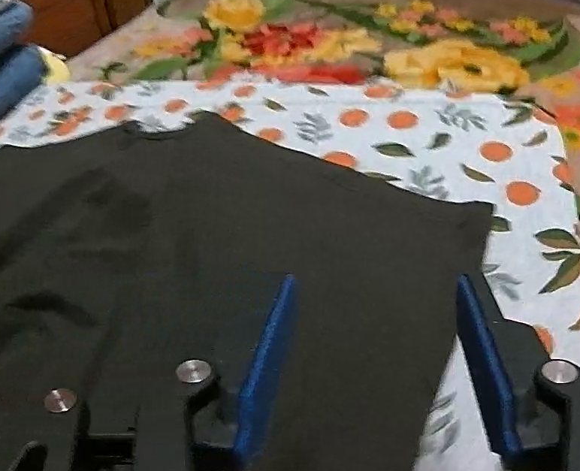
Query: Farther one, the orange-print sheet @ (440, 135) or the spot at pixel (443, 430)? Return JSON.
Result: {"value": "orange-print sheet @ (440, 135)"}
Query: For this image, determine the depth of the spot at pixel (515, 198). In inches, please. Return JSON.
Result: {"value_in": 7.4}
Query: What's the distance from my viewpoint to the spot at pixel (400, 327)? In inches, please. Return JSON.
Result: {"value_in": 6.1}
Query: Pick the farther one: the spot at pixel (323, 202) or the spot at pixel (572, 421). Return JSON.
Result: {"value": "spot at pixel (323, 202)"}
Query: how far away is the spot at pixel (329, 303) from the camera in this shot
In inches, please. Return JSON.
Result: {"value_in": 6.5}
